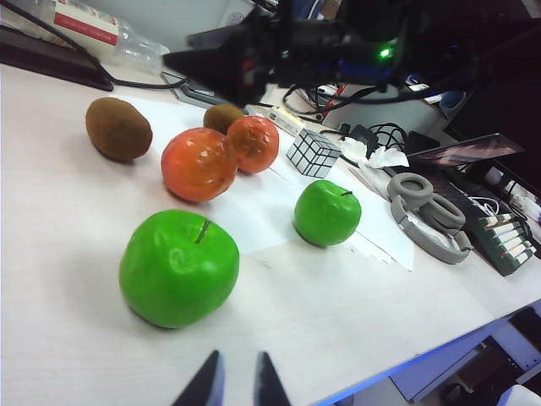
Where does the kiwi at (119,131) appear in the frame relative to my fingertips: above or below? above
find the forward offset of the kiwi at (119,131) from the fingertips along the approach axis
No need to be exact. 12 inches
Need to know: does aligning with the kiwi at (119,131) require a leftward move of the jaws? yes
